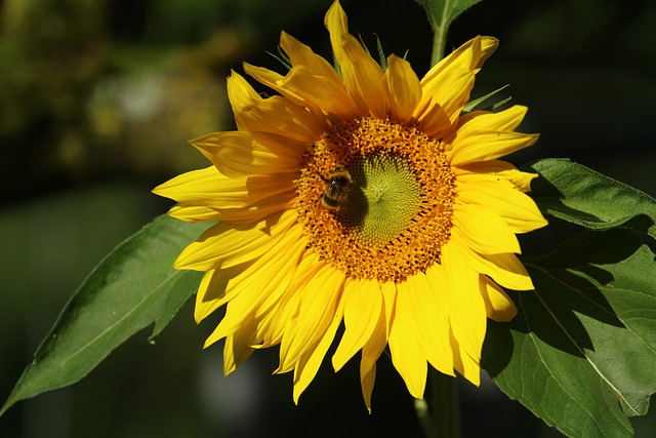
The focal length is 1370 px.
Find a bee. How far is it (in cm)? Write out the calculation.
Position in the image: (336, 189)
Endpoints: (328, 208), (343, 167)
Apparent size = sqrt((343 - 328)^2 + (208 - 167)^2) = 44 px
Actual size: about 1.7 cm
Distance = focal length * actual size / apparent size = 1370 * 1.7 / 44 = 52.9 cm
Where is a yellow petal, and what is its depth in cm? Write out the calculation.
Position in the image: (224, 189)
Endpoints: (153, 189), (294, 189)
Apparent size = 294 - 153 = 141 px
Actual size: about 5.1 cm
Distance = focal length * actual size / apparent size = 1370 * 5.1 / 141 = 49.6 cm
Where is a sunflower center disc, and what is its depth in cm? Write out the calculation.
Position in the image: (377, 199)
Endpoints: (340, 125), (414, 273)
Apparent size = sqrt((414 - 340)^2 + (273 - 125)^2) = 165 px
Actual size: about 6.3 cm
Distance = focal length * actual size / apparent size = 1370 * 6.3 / 165 = 52.3 cm
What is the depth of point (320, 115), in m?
0.507
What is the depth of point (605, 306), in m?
0.494
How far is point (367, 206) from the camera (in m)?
0.536
